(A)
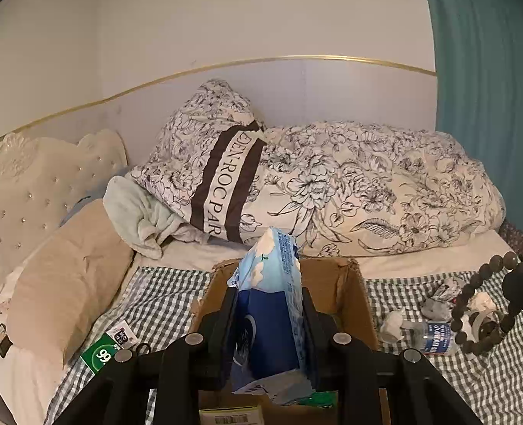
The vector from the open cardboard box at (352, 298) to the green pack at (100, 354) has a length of 0.439 m.
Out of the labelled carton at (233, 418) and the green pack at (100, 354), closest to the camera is the labelled carton.
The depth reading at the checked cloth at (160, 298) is 0.488 m.
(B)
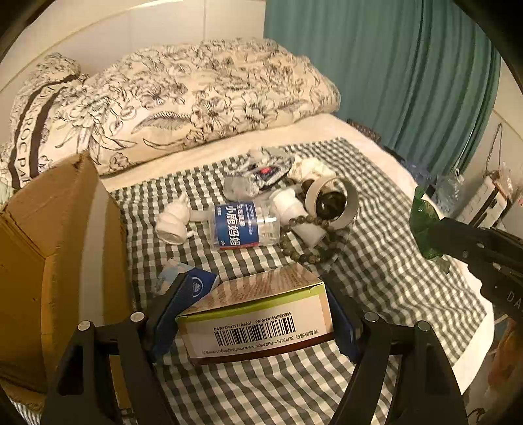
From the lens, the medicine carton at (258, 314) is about 0.082 m away.
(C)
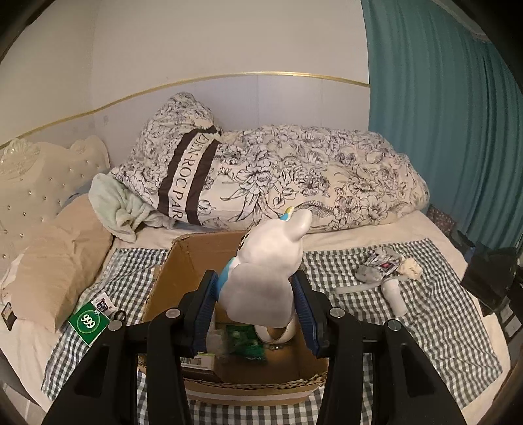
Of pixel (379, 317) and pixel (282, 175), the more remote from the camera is pixel (282, 175).
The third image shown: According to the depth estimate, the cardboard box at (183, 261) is 0.385 m from the camera.
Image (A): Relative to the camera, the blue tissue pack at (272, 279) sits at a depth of 0.096 m.
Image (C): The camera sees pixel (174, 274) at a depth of 0.341 m.
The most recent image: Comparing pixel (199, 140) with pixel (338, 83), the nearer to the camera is pixel (199, 140).
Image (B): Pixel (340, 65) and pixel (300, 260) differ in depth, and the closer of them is pixel (300, 260).
